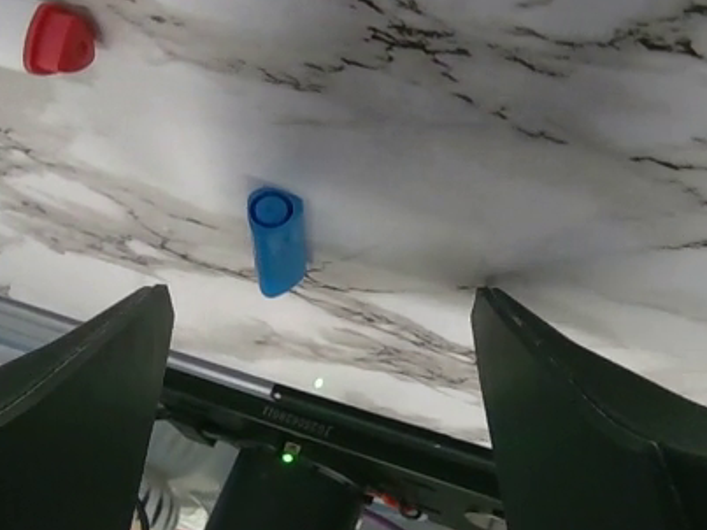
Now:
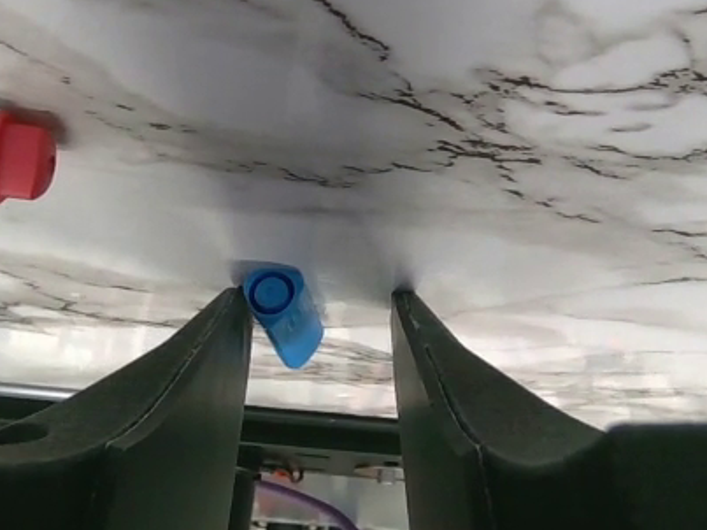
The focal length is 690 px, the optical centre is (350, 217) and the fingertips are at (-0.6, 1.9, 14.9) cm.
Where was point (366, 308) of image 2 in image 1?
[394, 264]
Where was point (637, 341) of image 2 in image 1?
[701, 350]
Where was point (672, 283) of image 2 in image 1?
[695, 249]
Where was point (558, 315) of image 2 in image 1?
[591, 294]
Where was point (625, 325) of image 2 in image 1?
[672, 319]
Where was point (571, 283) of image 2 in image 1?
[581, 242]
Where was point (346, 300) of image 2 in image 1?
[355, 243]
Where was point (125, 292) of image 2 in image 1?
[198, 227]
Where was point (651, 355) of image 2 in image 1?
out of view
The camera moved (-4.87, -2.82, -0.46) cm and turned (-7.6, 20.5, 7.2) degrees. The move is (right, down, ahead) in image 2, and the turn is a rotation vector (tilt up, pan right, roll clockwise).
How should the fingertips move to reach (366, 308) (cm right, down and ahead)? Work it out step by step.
Same point in image 1: (394, 264)
Lens distortion: small
With the camera's turn undone = (394, 264) rotated by (7.6, -20.5, -7.2) degrees = (141, 182)
Shift in x = 141 - 366 = -225 px
Pixels from centre = 141 - 350 = -209 px
Depth = (focal length * move right - pixels from centre * move ahead) / shift = (690 * (-4.87) - (-209) * (-0.46)) / (-225) = (-3360.3 - 96.14) / (-225) = -3456.44 / (-225) = 15.4 cm
Right of the camera = (x - centre x) * depth / focal length = (366 - 350) * 15.4 / 690 = 0.4 cm
Down from the camera = (y - centre y) * depth / focal length = (308 - 217) * 15.4 / 690 = 2.0 cm
Offset = (right, down, depth) - fingertips = (0.4, 2.0, 15.4) - (-0.6, 1.9, 14.9) = (1.0, 0.1, 0.5) cm
Between the fingers? yes
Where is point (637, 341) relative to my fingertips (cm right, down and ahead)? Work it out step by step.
Same point in image 1: (701, 350)
Lens distortion: small
With the camera's turn undone = (701, 350) rotated by (7.6, -20.5, -7.2) degrees = (433, 222)
Shift in x = 433 - 637 = -204 px
Pixels from centre = 433 - 350 = 83 px
Depth = (focal length * move right - pixels from centre * move ahead) / shift = (690 * (-4.87) - 83 * (-0.46)) / (-204) = (-3360.3 - (-38.18)) / (-204) = -3322.12 / (-204) = 16.3 cm
Right of the camera = (x - centre x) * depth / focal length = (637 - 350) * 16.3 / 690 = 6.8 cm
Down from the camera = (y - centre y) * depth / focal length = (341 - 217) * 16.3 / 690 = 2.9 cm
Offset = (right, down, depth) - fingertips = (6.8, 2.9, 16.3) - (-0.6, 1.9, 14.9) = (7.4, 1.0, 1.4) cm
Between the fingers? no
